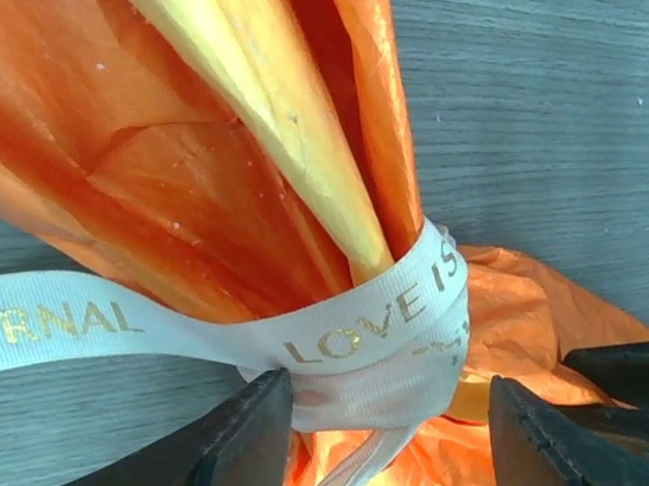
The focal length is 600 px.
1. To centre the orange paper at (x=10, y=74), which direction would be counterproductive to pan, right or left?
Right.
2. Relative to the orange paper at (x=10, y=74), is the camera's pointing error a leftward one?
No.
